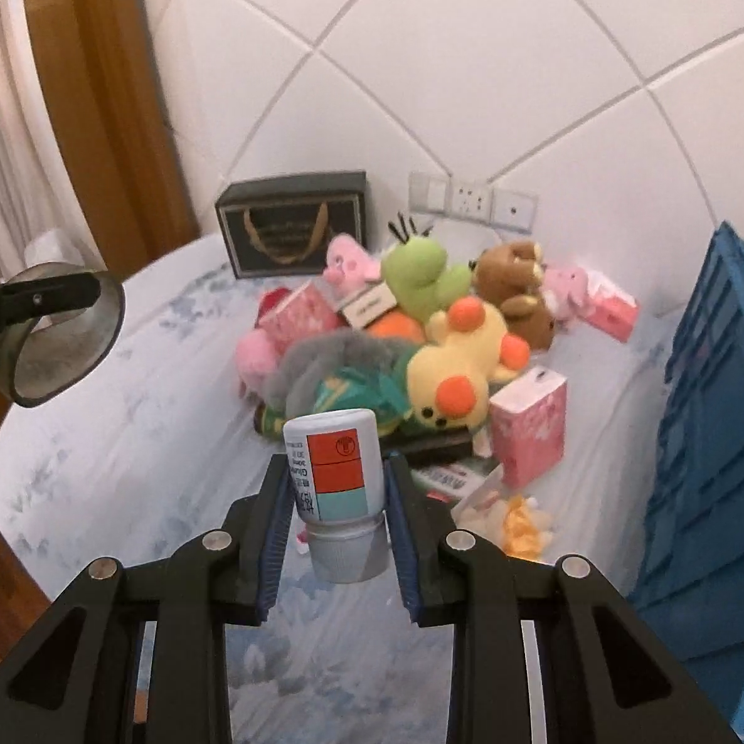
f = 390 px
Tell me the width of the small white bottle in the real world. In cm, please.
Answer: 2.5
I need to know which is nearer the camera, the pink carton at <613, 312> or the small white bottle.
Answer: small white bottle
